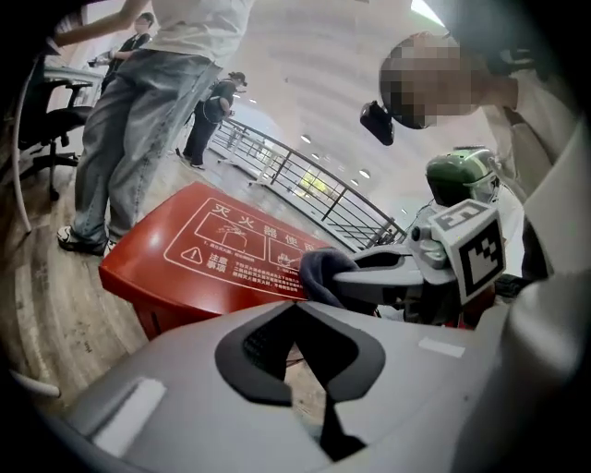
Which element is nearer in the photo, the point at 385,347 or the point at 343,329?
the point at 385,347

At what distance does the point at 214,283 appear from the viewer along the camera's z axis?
0.103 m

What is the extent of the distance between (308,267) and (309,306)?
0.176 feet

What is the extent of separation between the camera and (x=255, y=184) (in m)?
2.631

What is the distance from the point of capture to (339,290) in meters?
0.149

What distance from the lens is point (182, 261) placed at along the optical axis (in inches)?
3.82

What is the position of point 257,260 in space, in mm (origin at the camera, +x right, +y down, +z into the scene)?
(-42, 29, 153)

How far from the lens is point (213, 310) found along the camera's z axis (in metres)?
0.087

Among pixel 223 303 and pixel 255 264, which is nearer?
pixel 223 303

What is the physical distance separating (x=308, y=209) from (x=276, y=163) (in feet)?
4.156

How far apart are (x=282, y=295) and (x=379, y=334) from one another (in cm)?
10.0

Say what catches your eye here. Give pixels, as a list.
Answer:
- metal railing (305, 184)

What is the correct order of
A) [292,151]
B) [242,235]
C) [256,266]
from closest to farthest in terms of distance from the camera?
[256,266], [242,235], [292,151]

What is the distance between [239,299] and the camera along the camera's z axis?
0.106 m

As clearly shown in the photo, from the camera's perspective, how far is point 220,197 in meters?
0.202

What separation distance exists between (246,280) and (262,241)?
0.225ft

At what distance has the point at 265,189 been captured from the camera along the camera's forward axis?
2772 millimetres

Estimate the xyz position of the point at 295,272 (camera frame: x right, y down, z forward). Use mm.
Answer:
(2, 50, 175)
